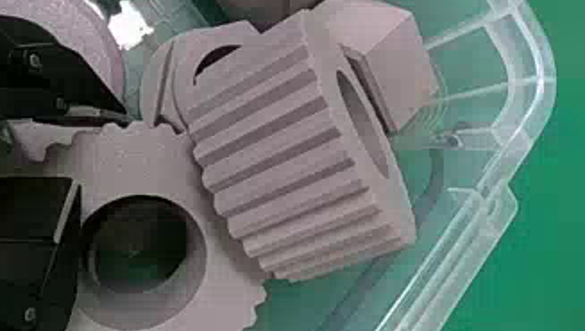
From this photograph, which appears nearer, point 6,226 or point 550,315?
point 6,226

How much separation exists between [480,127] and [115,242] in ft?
0.691

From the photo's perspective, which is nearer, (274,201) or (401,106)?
(274,201)

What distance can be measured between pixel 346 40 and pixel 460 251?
113 mm

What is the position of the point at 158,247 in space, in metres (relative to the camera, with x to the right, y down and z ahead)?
(-0.078, 0.048, 0.224)

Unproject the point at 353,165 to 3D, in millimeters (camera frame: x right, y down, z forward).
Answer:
(19, 0, 125)

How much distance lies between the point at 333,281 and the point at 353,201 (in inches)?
2.82

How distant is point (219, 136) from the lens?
0.136 meters

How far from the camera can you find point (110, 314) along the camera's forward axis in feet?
0.517

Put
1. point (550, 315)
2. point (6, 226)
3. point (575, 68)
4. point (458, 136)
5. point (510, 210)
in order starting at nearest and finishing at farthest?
1. point (6, 226)
2. point (510, 210)
3. point (458, 136)
4. point (550, 315)
5. point (575, 68)

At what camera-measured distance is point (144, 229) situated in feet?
0.726

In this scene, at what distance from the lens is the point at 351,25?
7.89 inches

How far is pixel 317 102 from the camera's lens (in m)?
0.122

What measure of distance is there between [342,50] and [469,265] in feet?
0.372

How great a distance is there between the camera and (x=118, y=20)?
0.235 meters

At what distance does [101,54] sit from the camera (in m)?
0.195

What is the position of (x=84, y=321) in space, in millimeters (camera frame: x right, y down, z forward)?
(-76, 57, 140)

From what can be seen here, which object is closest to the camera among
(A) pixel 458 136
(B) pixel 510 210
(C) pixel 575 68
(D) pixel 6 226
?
(D) pixel 6 226

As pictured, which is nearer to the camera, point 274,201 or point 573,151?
point 274,201

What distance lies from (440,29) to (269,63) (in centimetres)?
13.9

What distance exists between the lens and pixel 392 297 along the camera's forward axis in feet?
0.511

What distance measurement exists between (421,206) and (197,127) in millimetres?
114

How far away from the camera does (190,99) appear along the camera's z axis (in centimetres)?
14.3
